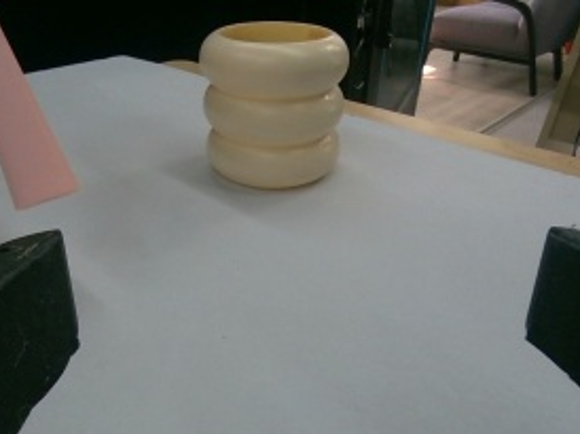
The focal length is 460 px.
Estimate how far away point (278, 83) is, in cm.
28.7
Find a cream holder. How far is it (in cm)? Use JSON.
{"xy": [274, 62], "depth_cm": 27.9}
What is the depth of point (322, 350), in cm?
21.0
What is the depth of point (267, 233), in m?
0.290
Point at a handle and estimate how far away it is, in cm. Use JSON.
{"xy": [37, 168], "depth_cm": 20.3}
